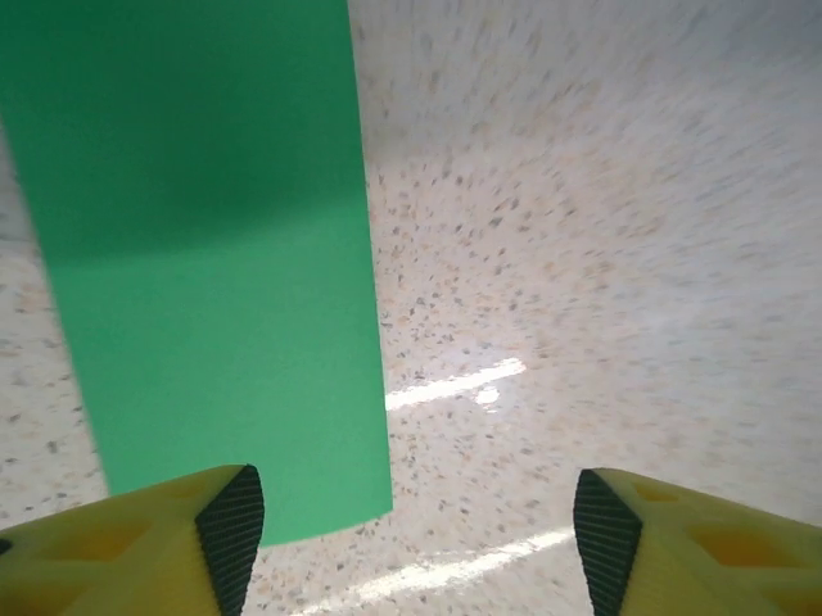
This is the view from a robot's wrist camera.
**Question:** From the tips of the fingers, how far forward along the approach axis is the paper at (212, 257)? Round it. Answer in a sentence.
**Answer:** The paper at (212, 257) lies ahead of the gripper tips, along the gripper axis, by 8 centimetres.

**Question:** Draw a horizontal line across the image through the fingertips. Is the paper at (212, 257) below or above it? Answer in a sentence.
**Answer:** The paper at (212, 257) appears above the fingertips in the image.

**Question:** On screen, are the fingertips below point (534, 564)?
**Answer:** No.

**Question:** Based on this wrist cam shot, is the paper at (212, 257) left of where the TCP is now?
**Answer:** Yes

